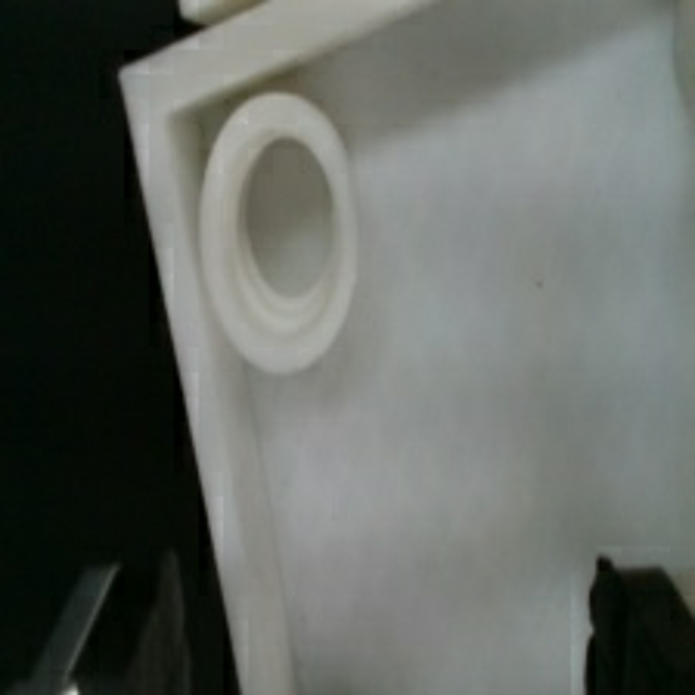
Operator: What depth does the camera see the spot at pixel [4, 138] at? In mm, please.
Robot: That's 125 mm.
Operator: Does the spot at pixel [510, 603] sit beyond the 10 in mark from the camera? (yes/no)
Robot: no
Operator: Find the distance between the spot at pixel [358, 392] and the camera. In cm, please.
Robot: That's 13.6 cm.
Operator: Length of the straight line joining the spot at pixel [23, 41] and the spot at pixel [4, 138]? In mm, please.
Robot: Roughly 15 mm in a straight line.
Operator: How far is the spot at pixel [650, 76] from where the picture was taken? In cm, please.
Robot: 12.4 cm, roughly.
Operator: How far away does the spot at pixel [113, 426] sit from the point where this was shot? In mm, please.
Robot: 137 mm from the camera.
